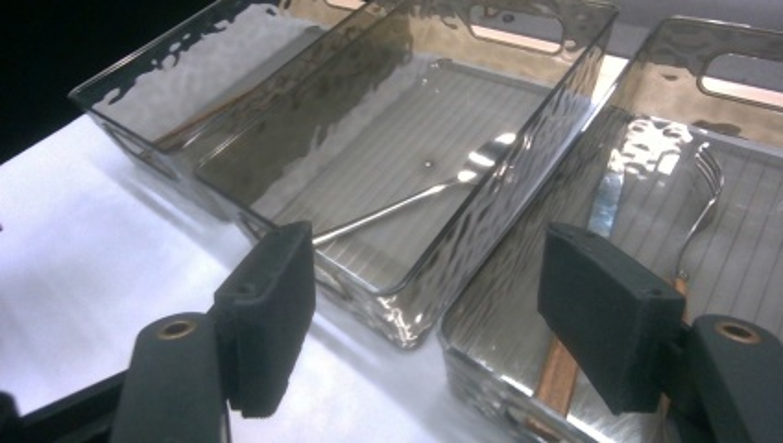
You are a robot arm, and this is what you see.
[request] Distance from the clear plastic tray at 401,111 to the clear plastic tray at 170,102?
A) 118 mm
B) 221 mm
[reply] B
